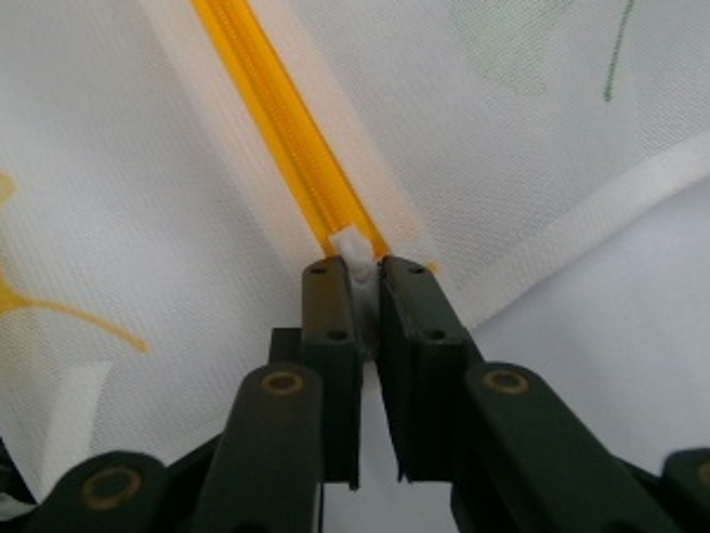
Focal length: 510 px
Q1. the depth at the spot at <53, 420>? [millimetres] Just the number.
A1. 96

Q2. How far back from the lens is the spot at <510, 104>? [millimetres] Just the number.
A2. 131

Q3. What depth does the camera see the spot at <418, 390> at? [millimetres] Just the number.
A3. 76

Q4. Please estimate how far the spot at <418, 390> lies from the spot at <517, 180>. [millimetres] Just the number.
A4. 74

